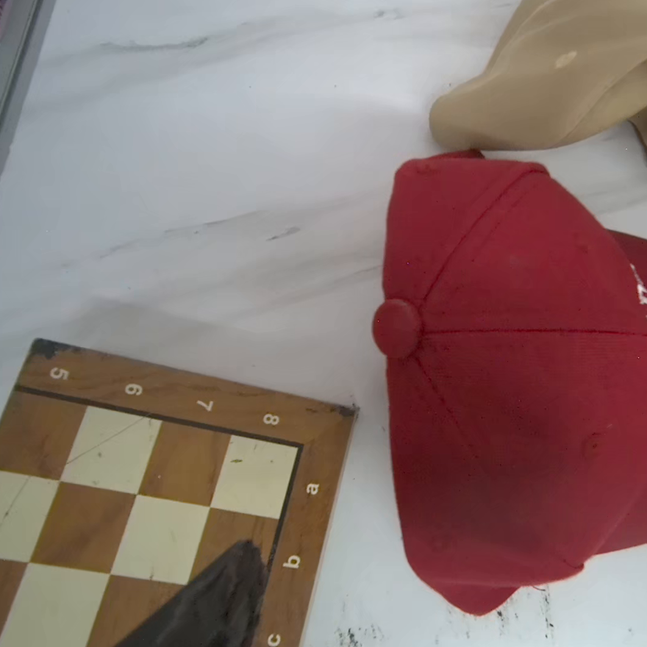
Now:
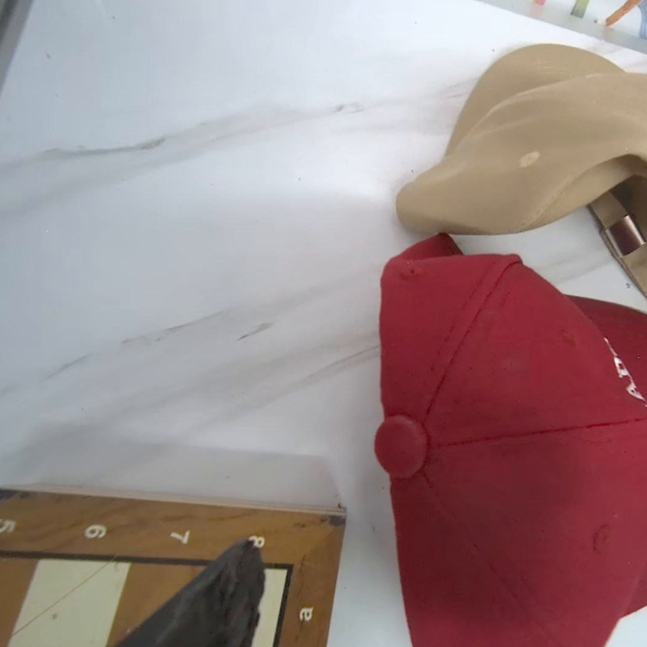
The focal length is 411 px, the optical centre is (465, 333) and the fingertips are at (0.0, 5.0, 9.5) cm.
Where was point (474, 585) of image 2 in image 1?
[459, 470]
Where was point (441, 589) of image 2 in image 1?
[428, 469]
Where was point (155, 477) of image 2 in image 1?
[190, 357]
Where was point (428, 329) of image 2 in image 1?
[434, 221]
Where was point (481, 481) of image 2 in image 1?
[472, 370]
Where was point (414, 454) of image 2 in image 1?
[407, 336]
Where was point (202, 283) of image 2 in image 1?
[237, 183]
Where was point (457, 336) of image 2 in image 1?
[462, 229]
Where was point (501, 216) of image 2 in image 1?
[533, 128]
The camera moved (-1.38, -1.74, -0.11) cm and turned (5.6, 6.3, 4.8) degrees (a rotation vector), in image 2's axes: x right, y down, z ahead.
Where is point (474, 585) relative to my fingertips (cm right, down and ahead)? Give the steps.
Same point in image 1: (459, 470)
Lens distortion: small, but non-square pixels can throw off triangulation
Depth by eye: about 11.5 cm
Right of the camera: about 0.3 cm
Down from the camera: about 6.6 cm
From the fingertips = (right, down, depth) - fingertips = (0.3, 6.6, 11.5) - (0.0, 5.0, 9.5) = (0.3, 1.6, 2.0) cm
Between the fingers? no
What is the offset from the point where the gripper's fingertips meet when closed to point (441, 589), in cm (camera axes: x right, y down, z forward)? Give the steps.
Same point in image 1: (428, 469)
Lens distortion: small, but non-square pixels can throw off triangulation
Depth by eye: about 11.7 cm
Right of the camera: about -0.7 cm
Down from the camera: about 6.9 cm
From the fingertips = (right, down, depth) - fingertips = (-0.7, 6.9, 11.7) - (0.0, 5.0, 9.5) = (-0.7, 1.9, 2.2) cm
Between the fingers? no
